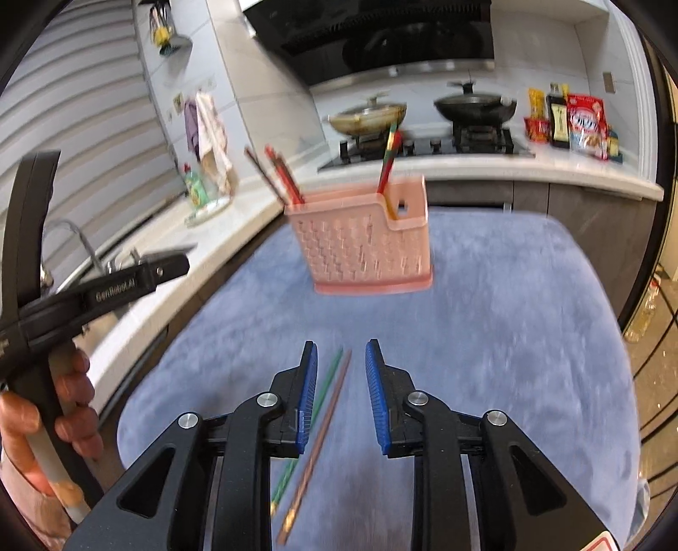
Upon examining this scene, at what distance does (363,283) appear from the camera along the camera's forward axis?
0.378m

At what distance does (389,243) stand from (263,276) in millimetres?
275

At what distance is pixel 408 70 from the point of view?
828mm

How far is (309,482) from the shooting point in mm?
193

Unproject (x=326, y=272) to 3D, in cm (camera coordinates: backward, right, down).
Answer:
(-38.6, -2.0, -1.9)

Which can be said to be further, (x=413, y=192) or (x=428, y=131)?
(x=428, y=131)

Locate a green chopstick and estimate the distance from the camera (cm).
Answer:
[322,392], 27.3 cm

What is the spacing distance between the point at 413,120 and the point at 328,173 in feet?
1.965

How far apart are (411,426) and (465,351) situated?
23.1 centimetres

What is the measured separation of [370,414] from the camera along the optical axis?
0.241 metres

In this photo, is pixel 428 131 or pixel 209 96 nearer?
pixel 209 96

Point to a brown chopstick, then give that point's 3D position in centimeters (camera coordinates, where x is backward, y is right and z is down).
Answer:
(326, 420), at (-24.5, -1.4, 13.9)

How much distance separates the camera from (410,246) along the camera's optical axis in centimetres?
32.6

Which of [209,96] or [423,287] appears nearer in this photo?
[423,287]

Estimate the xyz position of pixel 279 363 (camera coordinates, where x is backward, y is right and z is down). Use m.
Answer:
(-0.318, -0.077, 0.100)

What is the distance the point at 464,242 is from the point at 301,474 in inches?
16.68

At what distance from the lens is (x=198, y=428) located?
0.201ft

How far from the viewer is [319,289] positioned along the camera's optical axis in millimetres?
414

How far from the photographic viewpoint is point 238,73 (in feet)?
2.140
